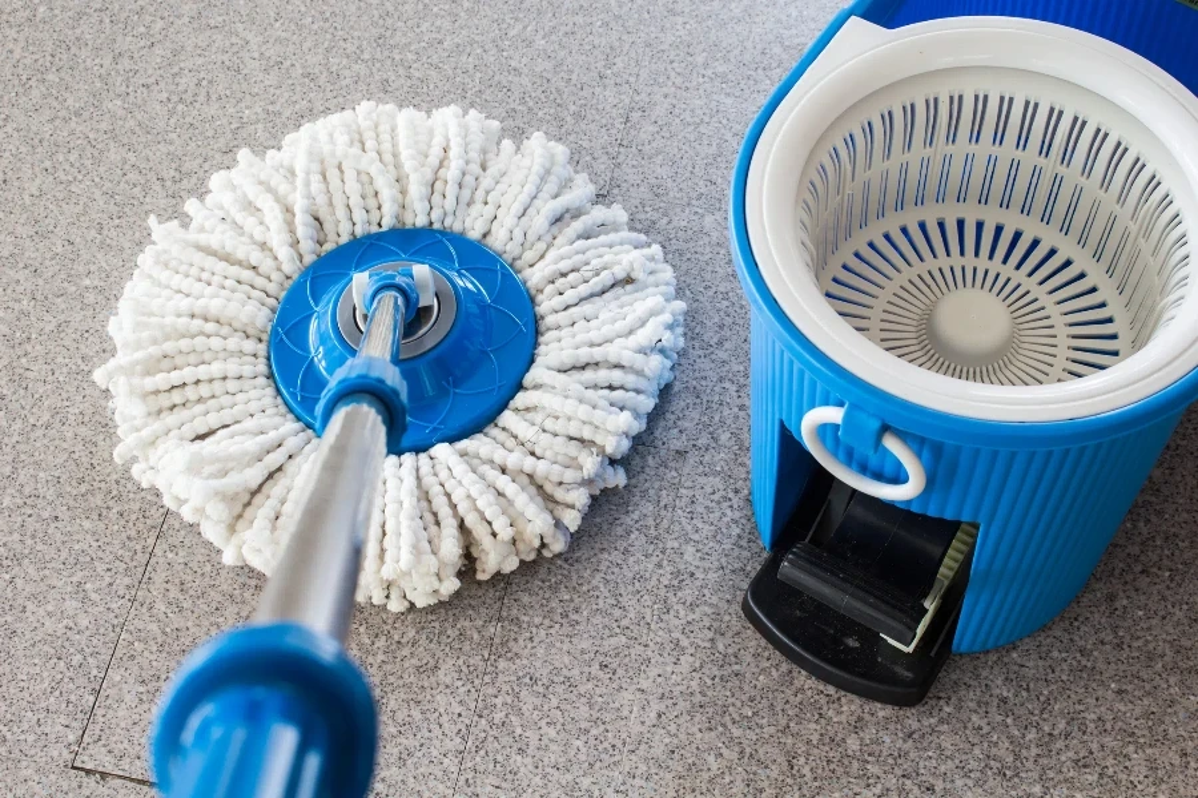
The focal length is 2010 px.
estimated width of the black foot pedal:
114 millimetres
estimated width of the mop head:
360 millimetres
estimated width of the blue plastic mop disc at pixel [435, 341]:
160 millimetres
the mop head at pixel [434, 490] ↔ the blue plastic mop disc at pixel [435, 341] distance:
94 millimetres
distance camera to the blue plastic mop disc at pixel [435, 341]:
1218 millimetres
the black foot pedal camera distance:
1143 millimetres
